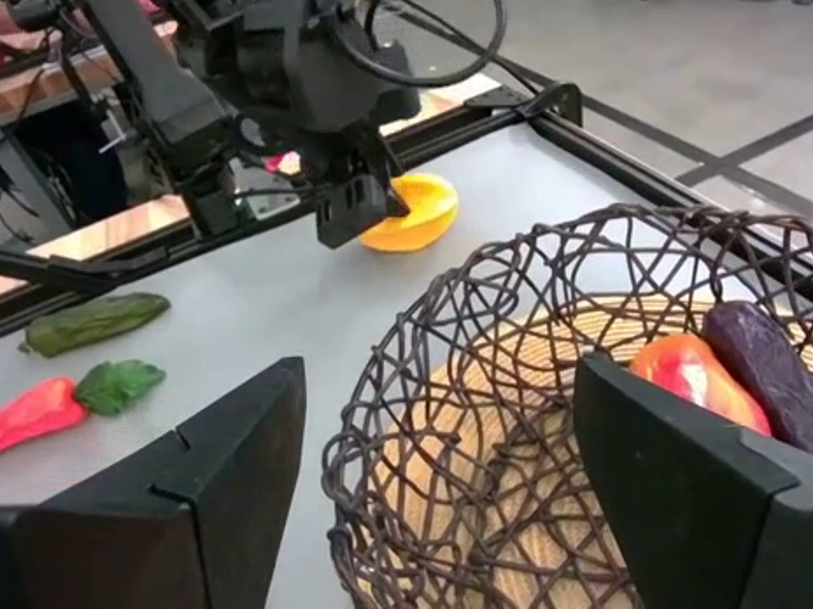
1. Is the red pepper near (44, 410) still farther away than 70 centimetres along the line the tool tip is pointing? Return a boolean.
false
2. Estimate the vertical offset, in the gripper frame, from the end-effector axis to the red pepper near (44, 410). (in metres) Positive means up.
-0.189
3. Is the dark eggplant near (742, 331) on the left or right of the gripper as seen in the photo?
right
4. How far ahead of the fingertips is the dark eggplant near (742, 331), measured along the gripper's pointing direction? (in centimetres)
18.4
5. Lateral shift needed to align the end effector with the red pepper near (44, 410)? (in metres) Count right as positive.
-0.287
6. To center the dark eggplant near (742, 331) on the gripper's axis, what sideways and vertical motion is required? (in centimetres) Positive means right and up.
17.6, -7.4
